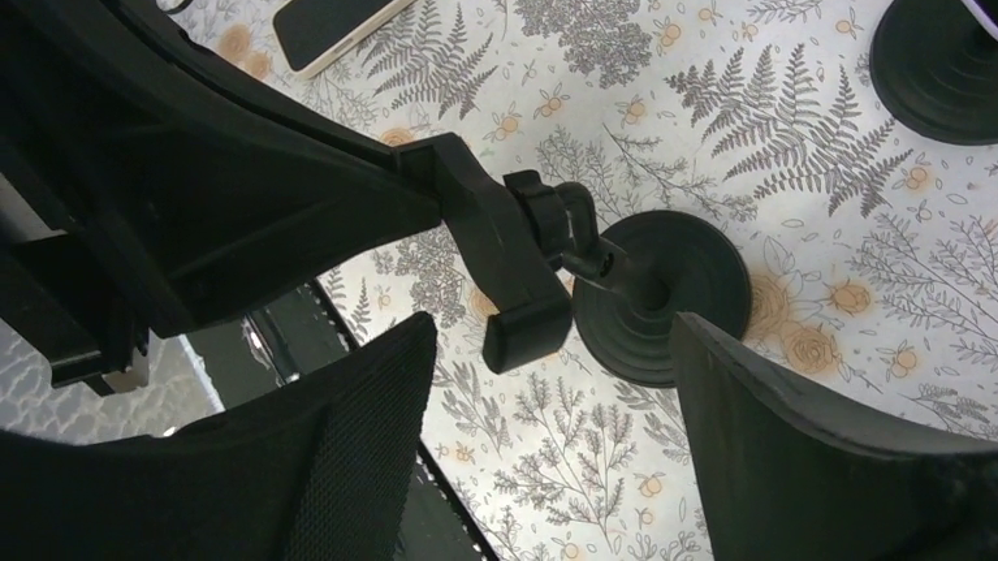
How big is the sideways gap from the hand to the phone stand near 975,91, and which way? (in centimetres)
23.6 centimetres right
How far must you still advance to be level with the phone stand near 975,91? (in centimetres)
about 19.0 centimetres
